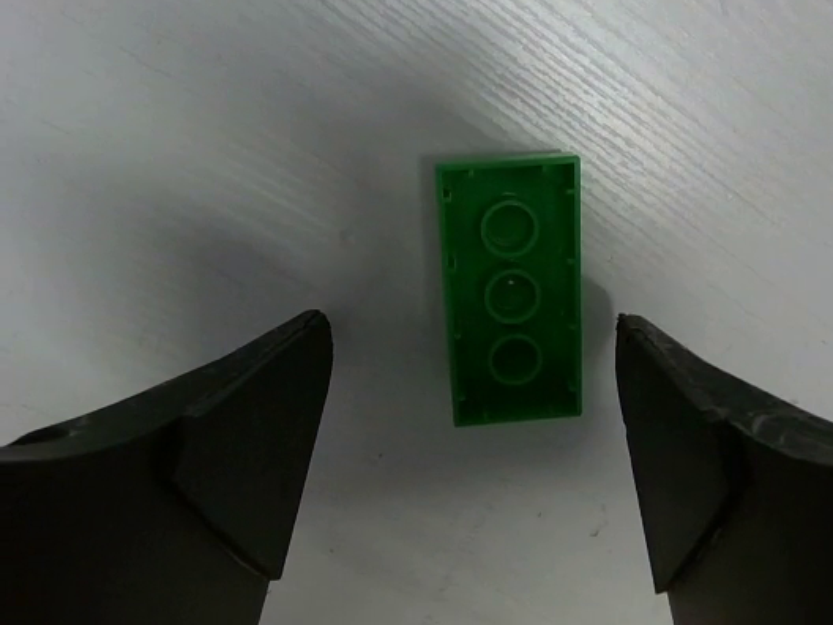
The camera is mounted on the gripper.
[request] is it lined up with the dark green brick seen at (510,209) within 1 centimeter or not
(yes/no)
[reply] No
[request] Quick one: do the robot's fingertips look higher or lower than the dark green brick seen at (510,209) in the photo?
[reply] Lower
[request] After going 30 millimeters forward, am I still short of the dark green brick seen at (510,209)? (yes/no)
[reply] No
